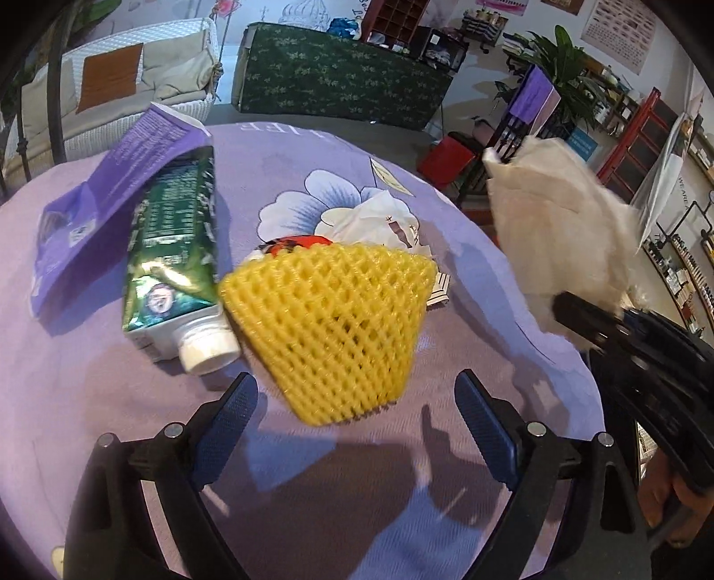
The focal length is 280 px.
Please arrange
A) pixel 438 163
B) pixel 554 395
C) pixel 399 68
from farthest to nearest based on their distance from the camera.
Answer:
pixel 399 68
pixel 438 163
pixel 554 395

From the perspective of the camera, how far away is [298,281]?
110 millimetres

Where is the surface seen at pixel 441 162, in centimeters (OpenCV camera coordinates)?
(51.5, -86.4, 150.7)

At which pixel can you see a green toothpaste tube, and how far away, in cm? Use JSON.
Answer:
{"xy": [174, 263], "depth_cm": 9.9}

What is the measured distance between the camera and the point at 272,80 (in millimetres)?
1441

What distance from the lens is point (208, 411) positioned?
0.248 feet

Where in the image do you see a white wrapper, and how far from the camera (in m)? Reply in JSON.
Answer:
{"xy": [375, 219], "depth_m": 0.153}

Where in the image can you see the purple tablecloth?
(112,393)

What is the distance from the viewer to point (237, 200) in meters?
0.193

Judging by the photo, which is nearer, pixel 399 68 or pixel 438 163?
pixel 438 163

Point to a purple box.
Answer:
[112,196]

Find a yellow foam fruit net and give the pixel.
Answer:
(333,328)

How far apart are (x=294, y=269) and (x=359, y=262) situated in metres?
0.028

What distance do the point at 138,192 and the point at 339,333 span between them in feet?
0.457

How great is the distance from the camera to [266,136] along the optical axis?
0.248 m

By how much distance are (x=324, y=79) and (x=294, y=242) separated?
2229 mm

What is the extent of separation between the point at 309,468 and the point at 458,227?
0.260 metres

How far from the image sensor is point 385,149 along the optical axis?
1.741 meters

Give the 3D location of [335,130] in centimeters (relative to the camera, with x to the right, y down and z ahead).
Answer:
(-17.0, -123.0, 171.0)

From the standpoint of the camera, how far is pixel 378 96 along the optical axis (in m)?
1.921

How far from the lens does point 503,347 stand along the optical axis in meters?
0.195

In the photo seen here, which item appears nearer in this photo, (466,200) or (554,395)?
(554,395)
